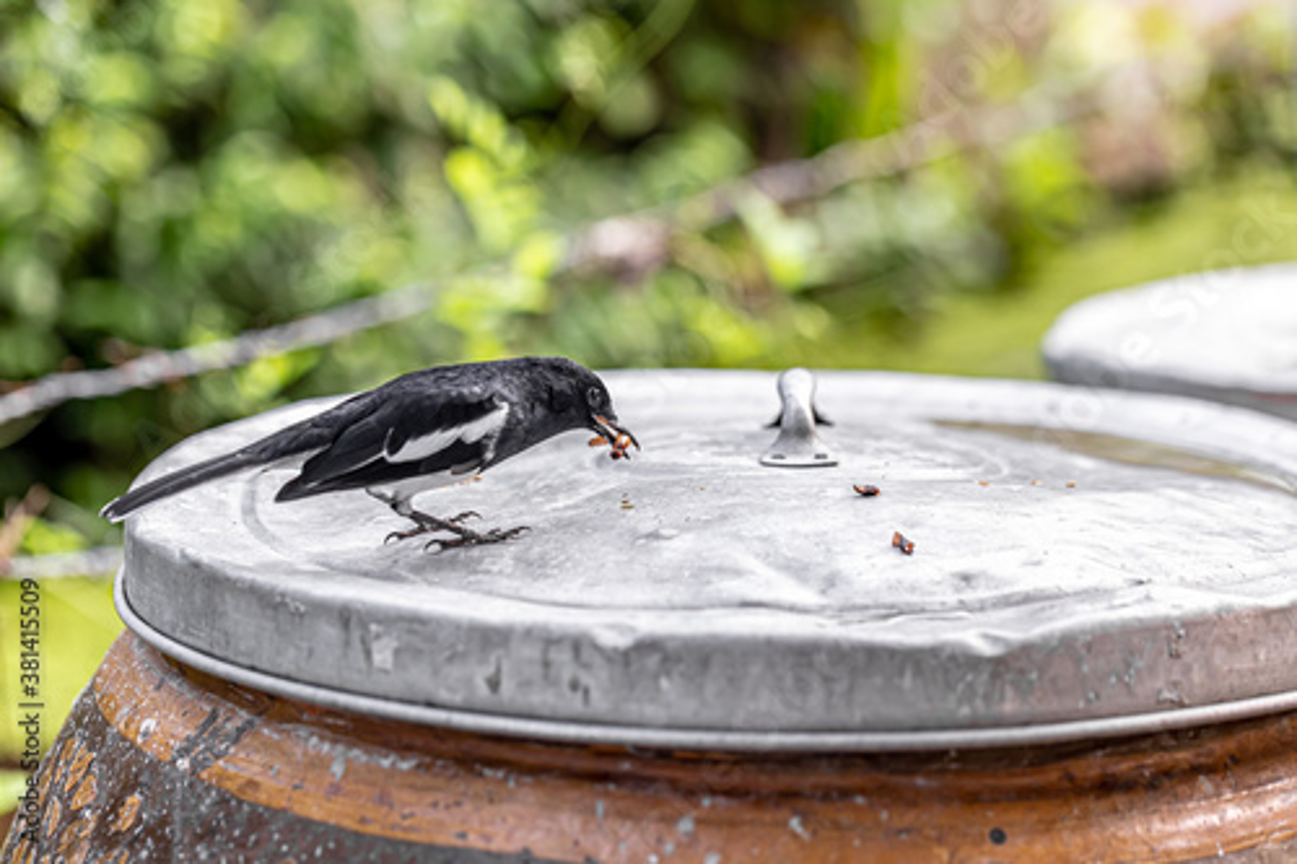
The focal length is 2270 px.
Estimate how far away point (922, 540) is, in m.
0.783
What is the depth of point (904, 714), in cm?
68.2
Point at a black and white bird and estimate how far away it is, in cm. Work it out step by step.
Pixel: (421, 437)
Endpoints: (105, 509), (608, 400)
Size in the image = √((608 − 105)² + (509 − 400)²) = 515 px
Physical size ≈ 18.0 cm
Distance = focal length × physical size ÷ size in the image = 2270 × 18.0 ÷ 515 = 79.3 cm
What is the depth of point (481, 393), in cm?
79.5
